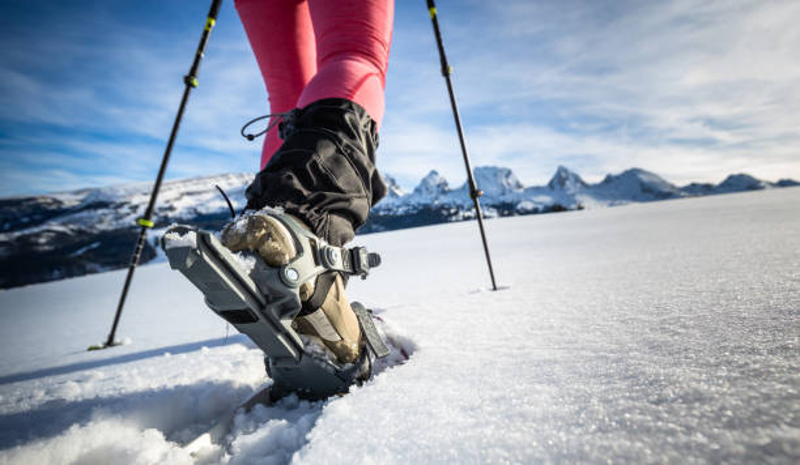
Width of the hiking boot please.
9.2 centimetres

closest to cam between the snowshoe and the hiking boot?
the snowshoe

